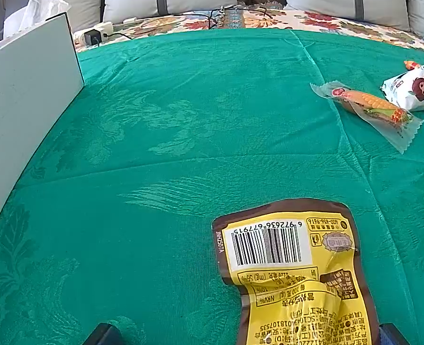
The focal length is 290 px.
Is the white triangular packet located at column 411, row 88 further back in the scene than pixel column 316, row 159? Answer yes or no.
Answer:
Yes
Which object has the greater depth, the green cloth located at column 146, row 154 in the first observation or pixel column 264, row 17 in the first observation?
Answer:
Pixel column 264, row 17 in the first observation
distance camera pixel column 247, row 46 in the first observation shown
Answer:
37.3cm
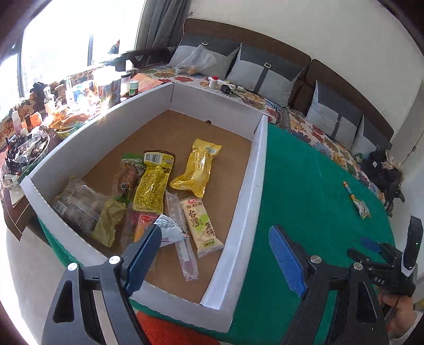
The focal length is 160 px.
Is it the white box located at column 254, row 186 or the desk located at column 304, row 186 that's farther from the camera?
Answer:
The desk
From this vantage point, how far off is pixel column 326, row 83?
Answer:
101.7cm
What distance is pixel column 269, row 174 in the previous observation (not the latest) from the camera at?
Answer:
17.1cm
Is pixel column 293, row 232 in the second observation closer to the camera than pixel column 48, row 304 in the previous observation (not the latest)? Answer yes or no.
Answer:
No
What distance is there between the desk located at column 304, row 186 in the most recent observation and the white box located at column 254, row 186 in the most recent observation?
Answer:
28.5cm
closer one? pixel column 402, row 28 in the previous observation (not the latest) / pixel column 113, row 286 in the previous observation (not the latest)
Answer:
Pixel column 113, row 286 in the previous observation (not the latest)
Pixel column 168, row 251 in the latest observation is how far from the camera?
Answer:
21.9cm
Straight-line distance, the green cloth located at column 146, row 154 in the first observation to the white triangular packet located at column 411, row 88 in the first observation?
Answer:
23.6cm
